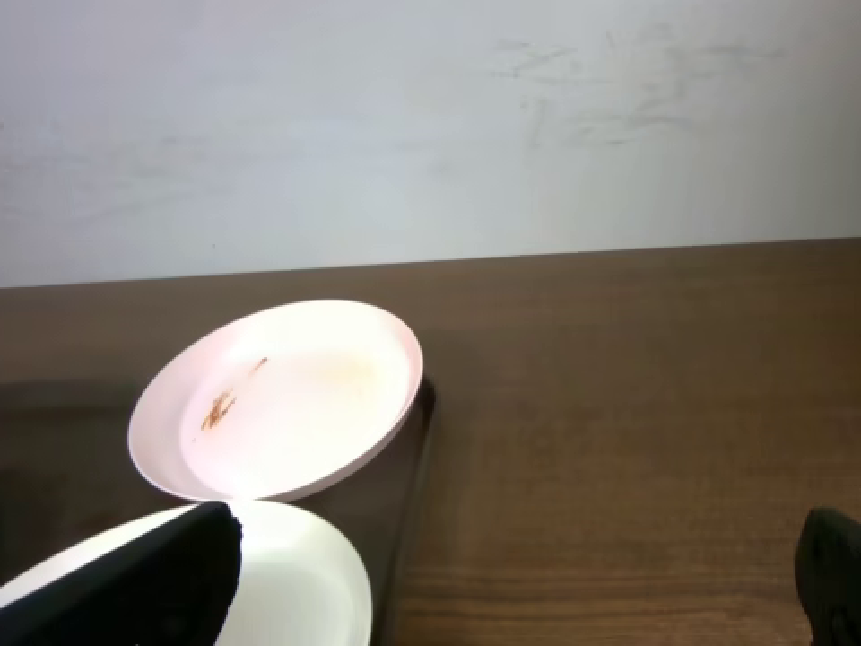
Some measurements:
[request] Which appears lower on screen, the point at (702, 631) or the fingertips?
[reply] The point at (702, 631).
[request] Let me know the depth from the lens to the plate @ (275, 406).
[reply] 399 millimeters.
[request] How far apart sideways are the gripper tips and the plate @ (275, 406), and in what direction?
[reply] Left by 167 millimeters.
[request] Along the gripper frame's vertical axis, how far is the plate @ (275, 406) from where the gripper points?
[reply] Down by 148 millimeters.
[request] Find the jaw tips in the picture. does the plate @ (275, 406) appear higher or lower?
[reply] Higher.
